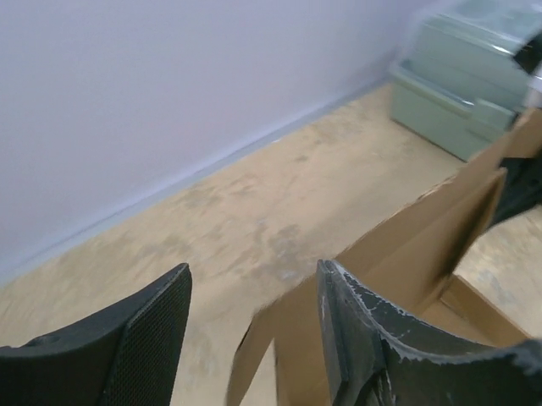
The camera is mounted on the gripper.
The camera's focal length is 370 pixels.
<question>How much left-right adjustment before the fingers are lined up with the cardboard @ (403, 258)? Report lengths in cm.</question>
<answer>10.7 to the right</answer>
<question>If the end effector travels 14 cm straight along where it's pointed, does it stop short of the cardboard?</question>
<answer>No</answer>
